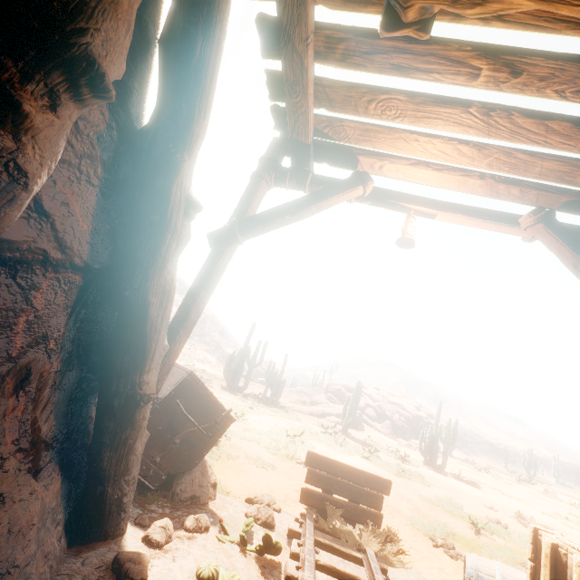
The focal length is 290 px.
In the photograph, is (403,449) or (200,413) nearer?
(200,413)

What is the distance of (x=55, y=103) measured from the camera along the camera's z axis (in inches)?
43.1

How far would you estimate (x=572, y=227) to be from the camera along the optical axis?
3.42 m

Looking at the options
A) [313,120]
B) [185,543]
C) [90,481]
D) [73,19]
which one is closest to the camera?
[73,19]

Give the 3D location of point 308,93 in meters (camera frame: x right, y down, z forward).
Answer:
(0.19, -1.98, 2.93)

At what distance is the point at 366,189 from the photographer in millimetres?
3619

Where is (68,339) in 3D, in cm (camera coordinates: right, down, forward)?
(-141, 32, 185)

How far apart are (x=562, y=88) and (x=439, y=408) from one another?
19.5 meters

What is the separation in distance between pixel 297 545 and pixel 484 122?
473 cm

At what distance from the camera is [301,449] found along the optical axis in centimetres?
1006

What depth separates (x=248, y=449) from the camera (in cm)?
827

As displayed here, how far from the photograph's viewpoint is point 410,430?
89.4 ft

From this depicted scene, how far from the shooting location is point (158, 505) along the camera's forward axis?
3.24 m

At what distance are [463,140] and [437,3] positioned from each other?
5.36 ft

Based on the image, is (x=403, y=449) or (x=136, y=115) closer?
(x=136, y=115)

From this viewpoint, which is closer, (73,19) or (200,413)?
(73,19)

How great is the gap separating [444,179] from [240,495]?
5.56m

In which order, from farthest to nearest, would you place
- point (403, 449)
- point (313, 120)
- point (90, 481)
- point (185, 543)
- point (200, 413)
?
1. point (403, 449)
2. point (200, 413)
3. point (313, 120)
4. point (185, 543)
5. point (90, 481)

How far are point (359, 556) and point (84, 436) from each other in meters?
3.25

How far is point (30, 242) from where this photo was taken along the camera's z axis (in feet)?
4.64

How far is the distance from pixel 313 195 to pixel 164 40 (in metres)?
2.13

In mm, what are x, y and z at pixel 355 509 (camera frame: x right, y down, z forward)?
(870, 2908, 3838)

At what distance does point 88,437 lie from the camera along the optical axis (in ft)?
8.06
